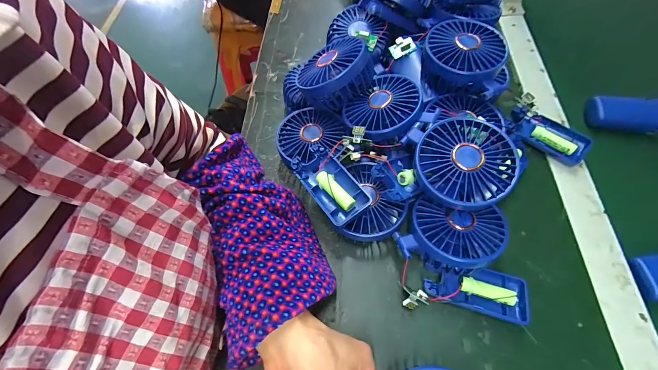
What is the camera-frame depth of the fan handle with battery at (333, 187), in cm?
30.9
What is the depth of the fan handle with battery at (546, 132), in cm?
37.6
